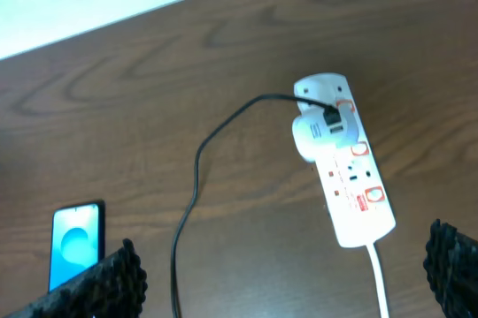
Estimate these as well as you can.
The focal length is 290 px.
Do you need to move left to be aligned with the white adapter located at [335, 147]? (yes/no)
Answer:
no
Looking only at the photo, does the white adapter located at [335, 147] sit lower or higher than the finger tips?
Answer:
In the photo, the white adapter located at [335, 147] appears higher than the finger tips.
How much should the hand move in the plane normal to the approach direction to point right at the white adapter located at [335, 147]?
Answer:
Aligning the claw with the white adapter located at [335, 147] in gripper coordinates takes 2.4 in to the right and 1.7 in down.
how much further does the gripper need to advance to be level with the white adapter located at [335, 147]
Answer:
The white adapter located at [335, 147] is 8.2 in ahead.
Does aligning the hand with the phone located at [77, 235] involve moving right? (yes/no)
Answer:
no
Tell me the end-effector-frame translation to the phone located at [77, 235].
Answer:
In the end effector's own frame, reaching the phone located at [77, 235] takes a move of 10.4 in to the left, 7.1 in down and 9.0 in forward.
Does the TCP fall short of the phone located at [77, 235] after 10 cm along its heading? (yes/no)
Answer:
yes
